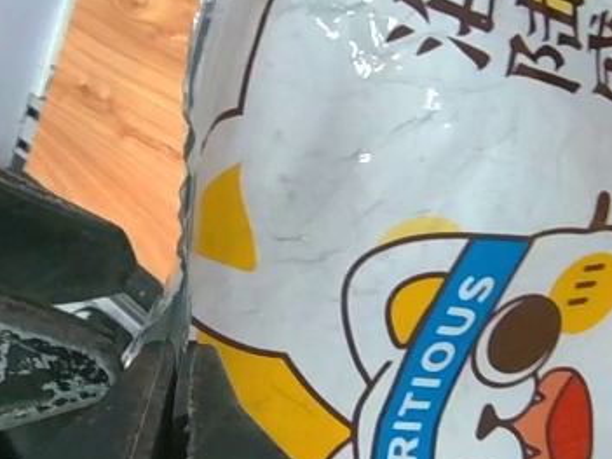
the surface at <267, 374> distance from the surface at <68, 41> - 45.9 cm.
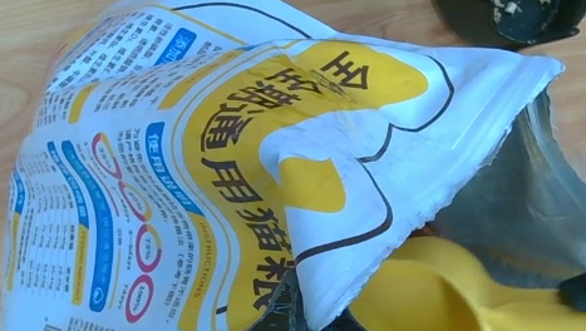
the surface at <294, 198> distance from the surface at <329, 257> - 1.8 cm.
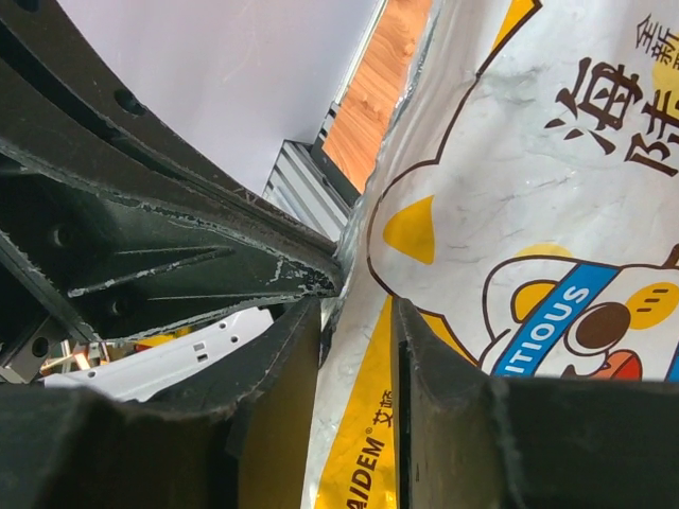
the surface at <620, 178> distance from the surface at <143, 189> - 14.6 cm.
